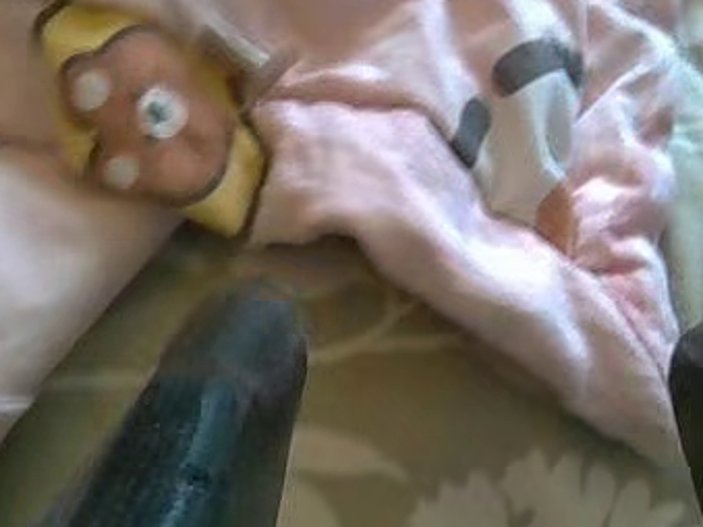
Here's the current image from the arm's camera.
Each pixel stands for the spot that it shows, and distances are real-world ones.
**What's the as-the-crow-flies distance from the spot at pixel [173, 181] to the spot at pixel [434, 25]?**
8.6 cm.

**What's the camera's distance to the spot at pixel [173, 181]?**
23.3 cm.

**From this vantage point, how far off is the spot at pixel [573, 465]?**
24.8 cm.

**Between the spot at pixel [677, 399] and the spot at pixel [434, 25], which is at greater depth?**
The spot at pixel [434, 25].

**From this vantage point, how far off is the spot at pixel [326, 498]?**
25.1 cm.

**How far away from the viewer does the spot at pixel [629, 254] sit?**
24.7 cm.

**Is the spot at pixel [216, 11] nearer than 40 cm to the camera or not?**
Yes.

